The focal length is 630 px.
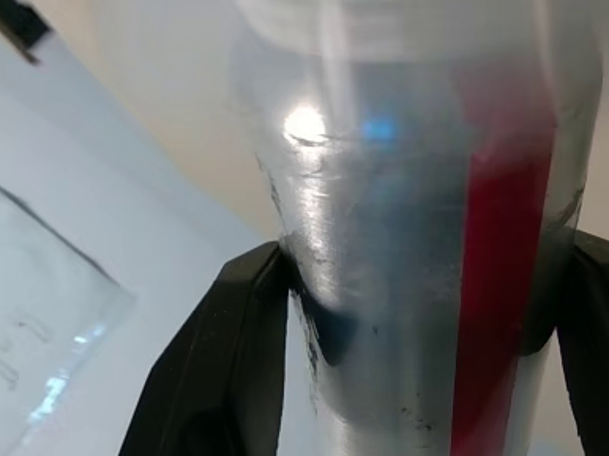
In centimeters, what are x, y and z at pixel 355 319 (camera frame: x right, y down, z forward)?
(0.8, 1.4, 9.7)

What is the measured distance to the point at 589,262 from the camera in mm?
98

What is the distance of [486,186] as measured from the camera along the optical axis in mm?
79

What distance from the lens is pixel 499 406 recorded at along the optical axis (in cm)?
10.5

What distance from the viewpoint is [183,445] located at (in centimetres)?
7.7

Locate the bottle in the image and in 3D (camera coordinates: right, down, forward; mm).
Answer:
[412, 213], at (15, -2, 82)

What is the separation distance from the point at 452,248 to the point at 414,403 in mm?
31

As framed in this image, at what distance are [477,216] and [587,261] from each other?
0.100ft

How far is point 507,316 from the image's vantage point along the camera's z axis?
9.3 centimetres

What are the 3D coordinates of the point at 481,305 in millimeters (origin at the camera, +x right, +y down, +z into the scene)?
(27, 12, 91)

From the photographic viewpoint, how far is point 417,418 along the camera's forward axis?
0.340ft

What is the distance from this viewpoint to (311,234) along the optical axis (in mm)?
94

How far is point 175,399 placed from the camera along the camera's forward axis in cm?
8.2

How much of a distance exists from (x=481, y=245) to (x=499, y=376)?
1.12 inches
